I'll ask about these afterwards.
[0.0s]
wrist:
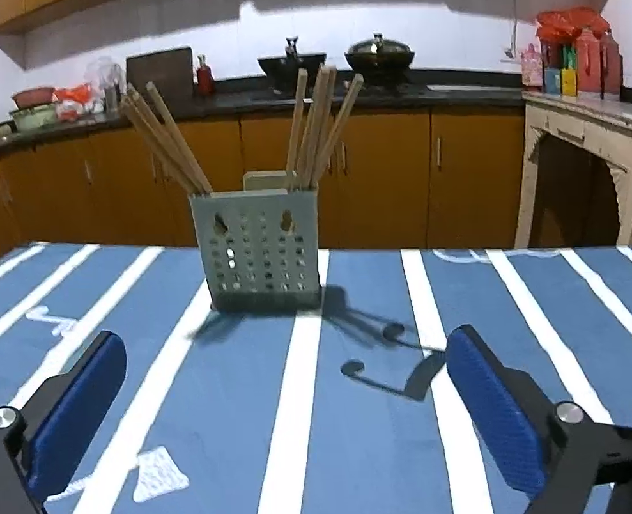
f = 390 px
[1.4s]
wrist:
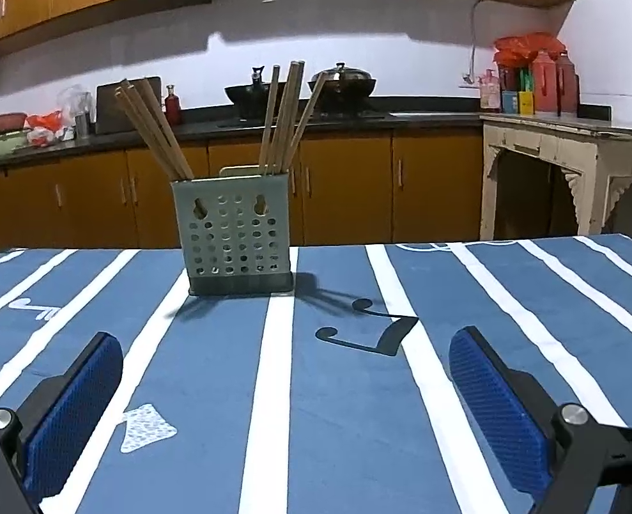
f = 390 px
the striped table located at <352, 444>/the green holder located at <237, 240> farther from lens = the green holder
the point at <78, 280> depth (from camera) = 50 centimetres
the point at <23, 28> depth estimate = 145 centimetres
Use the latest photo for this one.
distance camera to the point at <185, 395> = 30 centimetres
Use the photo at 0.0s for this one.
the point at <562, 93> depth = 162 centimetres
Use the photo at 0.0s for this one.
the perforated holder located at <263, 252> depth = 42 centimetres
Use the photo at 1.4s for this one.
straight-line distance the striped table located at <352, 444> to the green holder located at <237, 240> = 27 centimetres
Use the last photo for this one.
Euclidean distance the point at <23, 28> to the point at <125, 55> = 66 centimetres
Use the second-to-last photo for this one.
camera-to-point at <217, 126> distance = 151 centimetres
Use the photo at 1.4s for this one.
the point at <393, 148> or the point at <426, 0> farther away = the point at <426, 0>
